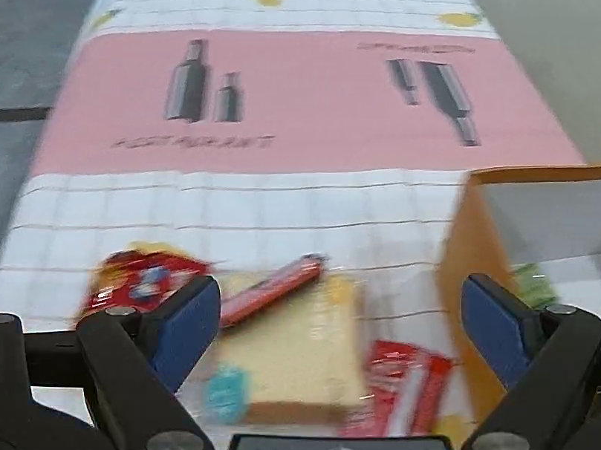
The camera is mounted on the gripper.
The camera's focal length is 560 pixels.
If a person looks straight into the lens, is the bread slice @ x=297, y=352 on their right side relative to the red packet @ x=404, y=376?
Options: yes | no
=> yes
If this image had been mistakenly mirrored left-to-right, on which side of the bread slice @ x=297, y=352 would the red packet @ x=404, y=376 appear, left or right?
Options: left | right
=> left
